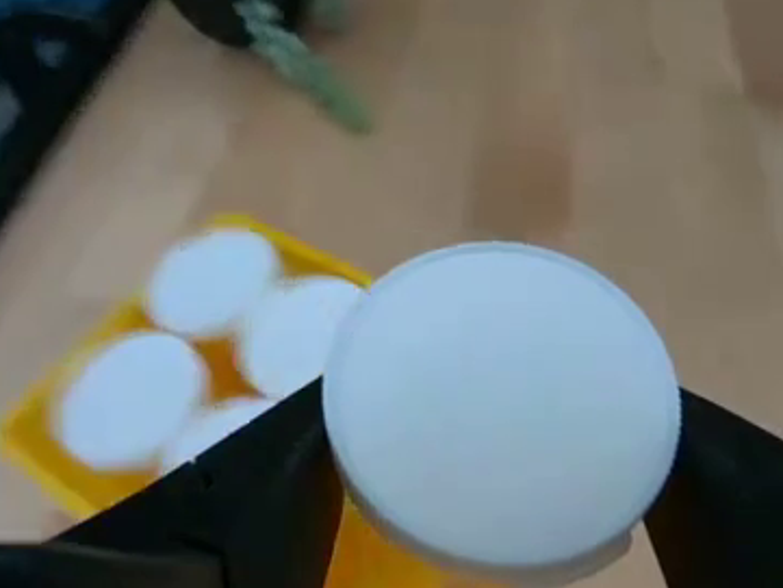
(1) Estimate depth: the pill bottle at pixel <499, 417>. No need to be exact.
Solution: About 8 centimeters
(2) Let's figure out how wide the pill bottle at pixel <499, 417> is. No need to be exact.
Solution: About 4 centimeters
